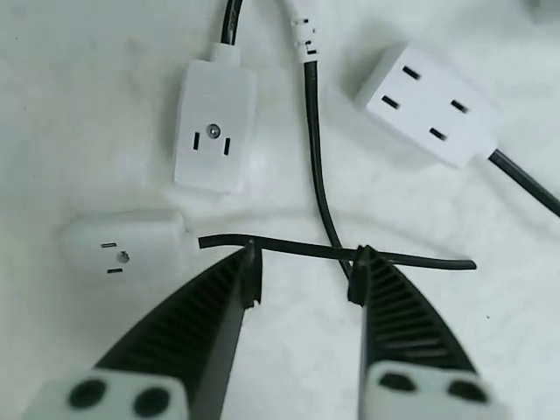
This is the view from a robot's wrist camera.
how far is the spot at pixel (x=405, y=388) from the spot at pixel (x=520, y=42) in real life approximately 14.6 cm
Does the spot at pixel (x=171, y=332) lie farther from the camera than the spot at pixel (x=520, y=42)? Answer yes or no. no
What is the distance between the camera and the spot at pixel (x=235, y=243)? approximately 18.3 cm
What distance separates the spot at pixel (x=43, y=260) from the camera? approximately 19.9 cm
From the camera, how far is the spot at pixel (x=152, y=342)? approximately 9.0 cm
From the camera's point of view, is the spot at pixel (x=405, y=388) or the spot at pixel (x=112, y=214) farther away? the spot at pixel (x=112, y=214)
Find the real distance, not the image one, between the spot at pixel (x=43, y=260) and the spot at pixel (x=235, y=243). approximately 9.9 cm
